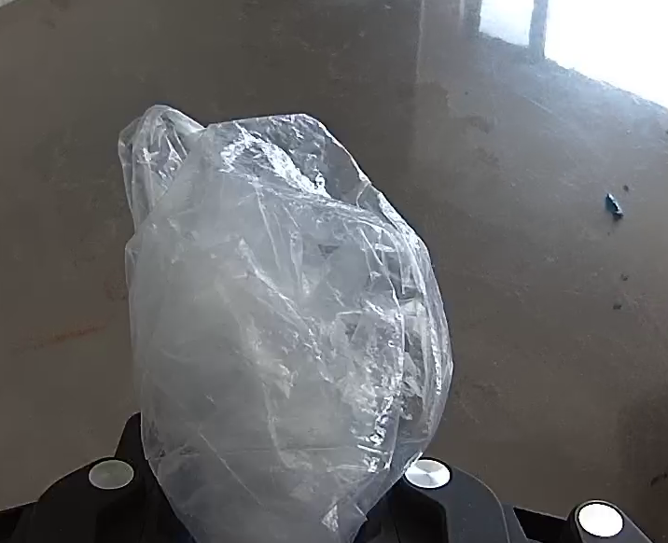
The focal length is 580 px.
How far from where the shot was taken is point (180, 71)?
323 mm

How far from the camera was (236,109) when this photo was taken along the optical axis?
0.955ft

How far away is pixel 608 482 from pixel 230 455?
137mm

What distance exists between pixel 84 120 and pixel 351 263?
25.7 centimetres

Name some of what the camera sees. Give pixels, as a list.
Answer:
- crumpled clear plastic bag (286, 353)

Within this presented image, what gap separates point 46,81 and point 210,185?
11.93 inches

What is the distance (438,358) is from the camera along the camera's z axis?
0.297ft

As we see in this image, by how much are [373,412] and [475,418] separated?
0.104 metres

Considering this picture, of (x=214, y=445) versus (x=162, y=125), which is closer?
(x=214, y=445)

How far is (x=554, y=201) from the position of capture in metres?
0.242

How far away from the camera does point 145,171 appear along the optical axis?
10.2cm

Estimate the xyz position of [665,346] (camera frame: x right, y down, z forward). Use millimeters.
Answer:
(125, 30, 189)

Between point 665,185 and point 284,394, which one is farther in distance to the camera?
point 665,185

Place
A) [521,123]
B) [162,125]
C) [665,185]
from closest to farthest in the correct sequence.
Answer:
1. [162,125]
2. [665,185]
3. [521,123]

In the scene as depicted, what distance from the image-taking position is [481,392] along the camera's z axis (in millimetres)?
180

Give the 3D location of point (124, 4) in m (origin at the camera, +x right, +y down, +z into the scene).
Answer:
(-0.168, -0.219, 0.412)

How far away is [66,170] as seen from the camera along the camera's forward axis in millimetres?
259

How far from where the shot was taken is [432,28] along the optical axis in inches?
14.20
